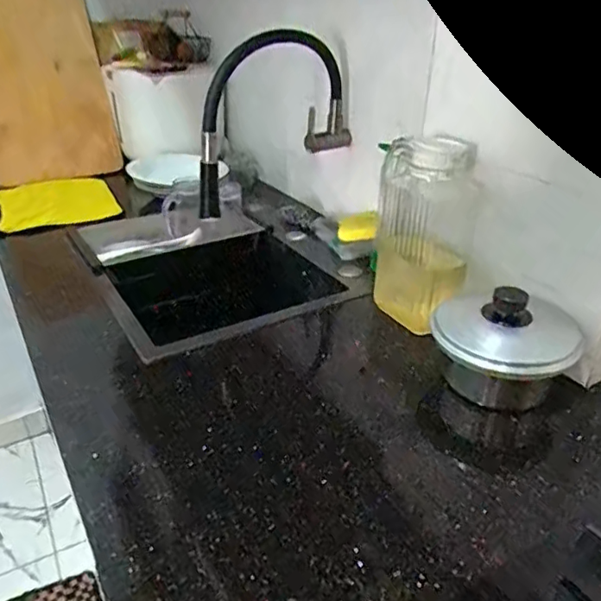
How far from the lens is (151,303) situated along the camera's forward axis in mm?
1081

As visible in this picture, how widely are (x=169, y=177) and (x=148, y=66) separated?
25.9 centimetres

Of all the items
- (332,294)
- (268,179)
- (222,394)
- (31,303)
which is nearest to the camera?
(222,394)

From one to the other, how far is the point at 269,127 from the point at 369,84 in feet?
1.276

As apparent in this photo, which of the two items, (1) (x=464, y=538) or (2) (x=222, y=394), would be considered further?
(2) (x=222, y=394)

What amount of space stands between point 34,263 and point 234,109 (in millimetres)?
577

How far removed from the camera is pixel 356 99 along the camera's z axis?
98.4cm

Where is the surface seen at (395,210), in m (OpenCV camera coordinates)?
(0.133, -0.126, 0.781)

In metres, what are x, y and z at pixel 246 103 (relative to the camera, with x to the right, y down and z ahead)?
(-0.125, -0.457, 1.290)

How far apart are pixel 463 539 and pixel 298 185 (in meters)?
0.833

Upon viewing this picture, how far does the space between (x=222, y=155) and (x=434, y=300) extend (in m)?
0.764

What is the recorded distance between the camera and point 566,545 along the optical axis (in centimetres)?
49.4

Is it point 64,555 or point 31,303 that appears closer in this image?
point 31,303

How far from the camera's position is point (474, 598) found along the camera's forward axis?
0.466 m

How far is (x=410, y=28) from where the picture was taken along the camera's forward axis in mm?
904

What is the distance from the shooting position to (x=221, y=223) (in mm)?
1064

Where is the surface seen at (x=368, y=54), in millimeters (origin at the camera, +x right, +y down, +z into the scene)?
(115, -416, 944)

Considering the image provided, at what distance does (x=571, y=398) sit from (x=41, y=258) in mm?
979

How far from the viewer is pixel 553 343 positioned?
2.080 feet

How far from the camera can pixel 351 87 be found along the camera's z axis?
38.68 inches

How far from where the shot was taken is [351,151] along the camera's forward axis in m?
1.038

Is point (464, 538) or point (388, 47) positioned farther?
point (388, 47)

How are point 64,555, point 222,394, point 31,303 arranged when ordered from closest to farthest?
point 222,394
point 31,303
point 64,555
